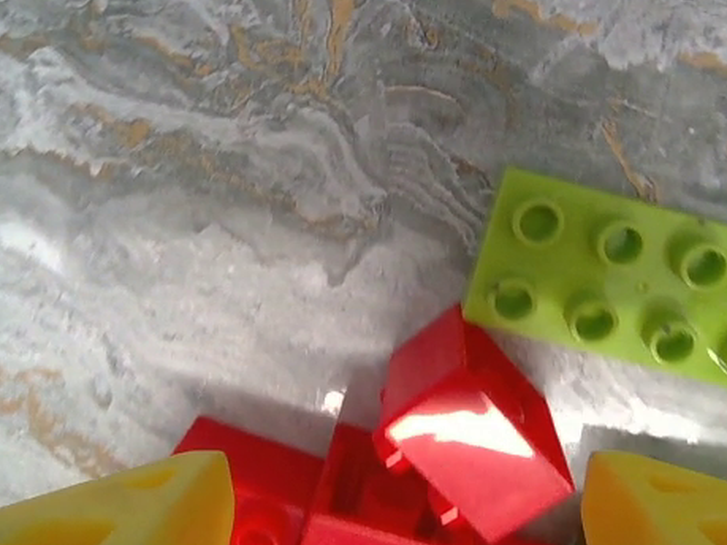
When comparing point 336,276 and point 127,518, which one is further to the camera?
point 336,276

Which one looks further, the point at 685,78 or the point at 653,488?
the point at 685,78

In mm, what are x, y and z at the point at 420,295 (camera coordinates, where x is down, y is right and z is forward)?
(5, 12, 133)

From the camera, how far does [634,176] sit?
0.121 m

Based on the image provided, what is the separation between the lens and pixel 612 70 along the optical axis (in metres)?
0.115

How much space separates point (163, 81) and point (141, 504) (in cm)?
8.5

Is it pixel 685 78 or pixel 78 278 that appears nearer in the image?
pixel 685 78

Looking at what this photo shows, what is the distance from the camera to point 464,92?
0.120m

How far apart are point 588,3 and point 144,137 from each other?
0.301ft

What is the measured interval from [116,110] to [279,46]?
3.7 cm

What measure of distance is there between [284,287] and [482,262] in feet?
0.144

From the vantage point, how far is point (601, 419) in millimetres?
137

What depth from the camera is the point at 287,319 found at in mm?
139

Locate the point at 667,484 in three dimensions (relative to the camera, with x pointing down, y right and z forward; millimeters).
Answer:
(27, 38, 76)

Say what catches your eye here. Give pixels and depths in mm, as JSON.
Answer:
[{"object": "marble table", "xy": [200, 108], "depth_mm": 127}, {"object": "lime green brick", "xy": [645, 282], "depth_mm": 117}]

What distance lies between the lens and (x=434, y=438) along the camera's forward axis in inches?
4.20

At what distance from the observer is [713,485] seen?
7.5 centimetres

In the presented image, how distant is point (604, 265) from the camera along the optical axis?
11.5 cm
